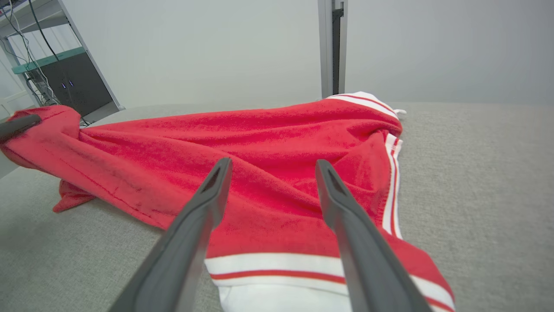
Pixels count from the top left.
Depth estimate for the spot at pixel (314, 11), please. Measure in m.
0.562 m
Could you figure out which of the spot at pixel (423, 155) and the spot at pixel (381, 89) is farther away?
The spot at pixel (381, 89)
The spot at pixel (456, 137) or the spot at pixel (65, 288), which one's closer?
The spot at pixel (65, 288)
